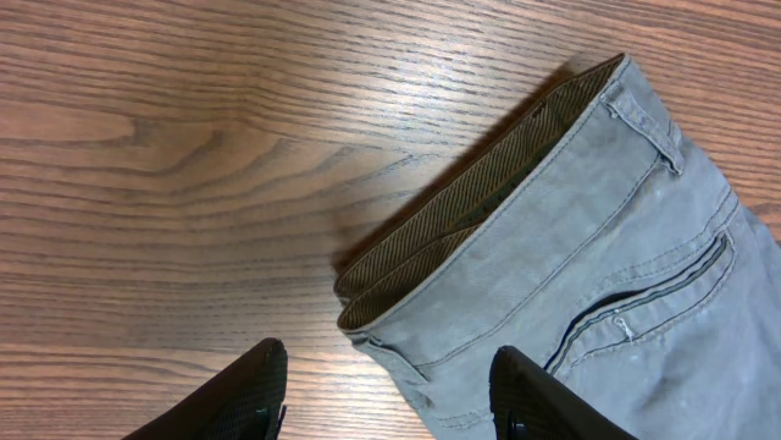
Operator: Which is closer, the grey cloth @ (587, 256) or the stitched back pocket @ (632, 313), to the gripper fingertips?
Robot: The grey cloth
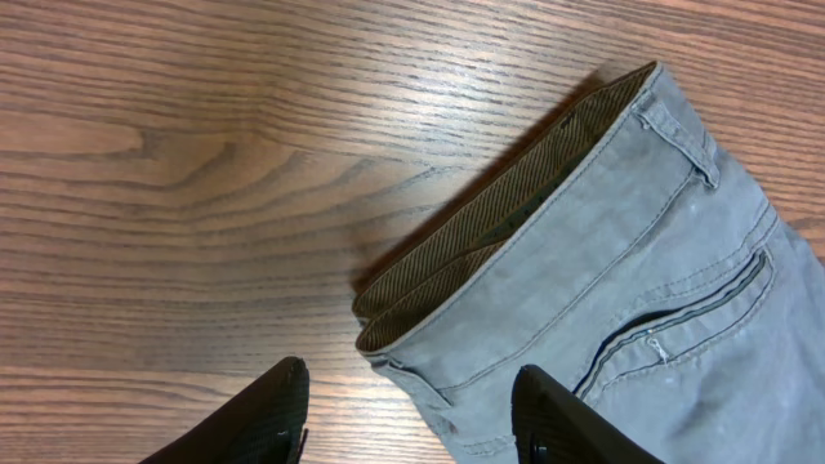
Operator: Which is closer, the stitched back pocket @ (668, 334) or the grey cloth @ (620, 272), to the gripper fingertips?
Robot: The grey cloth
